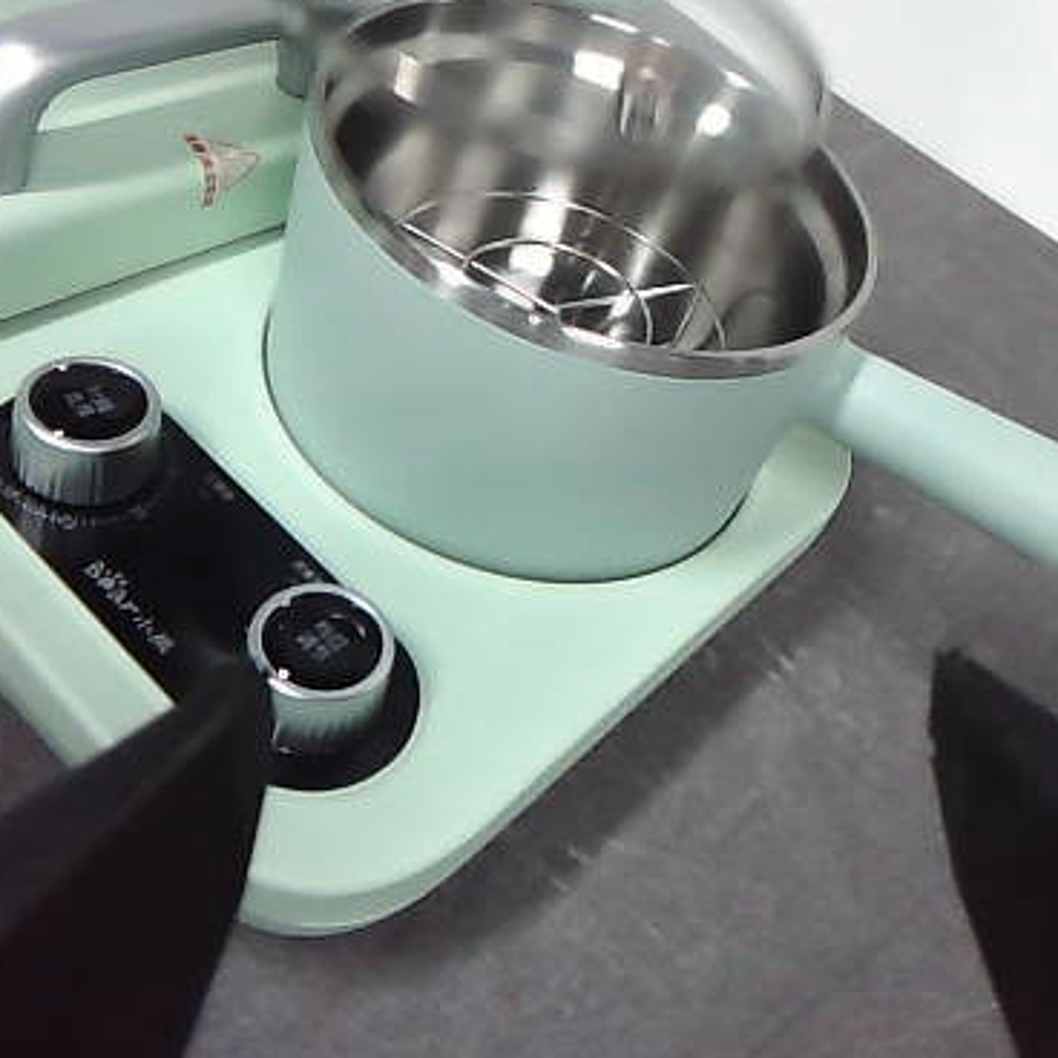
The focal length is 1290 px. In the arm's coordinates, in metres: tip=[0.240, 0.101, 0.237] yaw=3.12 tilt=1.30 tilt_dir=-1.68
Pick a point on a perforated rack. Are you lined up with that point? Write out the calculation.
Perforated rack: at (576, 265)
Spot straight below the gripper: below the picture
Error right in the picture ≈ 0.025 m
Error up in the picture ≈ 0.261 m
Picture right, in the arm's axes = (cos(yaw), sin(yaw)) = (cos(3.12), sin(3.12)) = (-1.000, 0.022)
Picture up, in the arm's axes = (-sin(yaw), cos(yaw)) = (-0.022, -1.000)
Move = error right · picture right + error up · picture up = 0.025 · (-1.000, 0.022) + 0.261 · (-0.022, -1.000) = (-0.031, -0.260) m
Target = tip + move = (0.240, 0.101) + (-0.031, -0.260) = (0.209, -0.159) m
Distance to move = √((-0.031)² + (-0.260)²) = 0.262 m
Lined up (within 0.02 m)? 0.262 ≥ 0.02, so no
